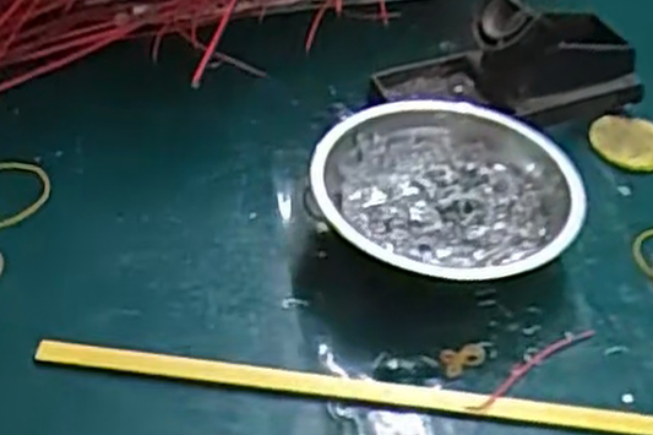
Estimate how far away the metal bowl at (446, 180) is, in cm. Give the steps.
Edges: (311, 154), (585, 222)
True size ≈ 14.0 cm
Size in pixels = sqrt((585 - 311)^2 + (222 - 154)^2) = 282 px
Focal length ≈ 940 px
Distance from the camera = focal length * true size / size in pixels = 940 * 14.0 / 282 = 46.7 cm
